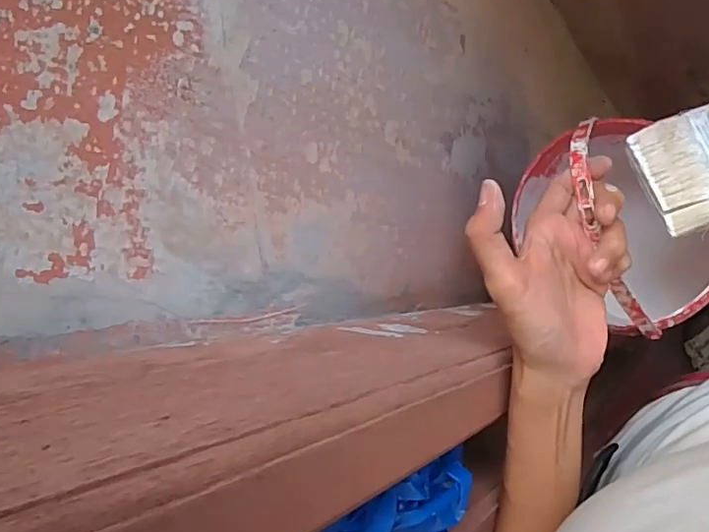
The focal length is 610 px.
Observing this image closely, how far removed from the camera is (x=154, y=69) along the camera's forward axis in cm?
25.1

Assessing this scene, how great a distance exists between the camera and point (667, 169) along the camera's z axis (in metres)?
0.345

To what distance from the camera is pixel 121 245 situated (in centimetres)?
25.6

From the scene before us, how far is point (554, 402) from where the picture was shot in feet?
1.061

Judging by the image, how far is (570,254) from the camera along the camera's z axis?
0.338 metres

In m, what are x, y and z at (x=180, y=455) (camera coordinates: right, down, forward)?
(-0.049, 0.047, 0.150)

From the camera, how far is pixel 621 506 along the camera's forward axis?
24.0 cm

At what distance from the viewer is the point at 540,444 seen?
1.090ft

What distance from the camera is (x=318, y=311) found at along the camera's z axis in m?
0.389

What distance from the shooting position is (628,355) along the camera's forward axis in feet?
4.110
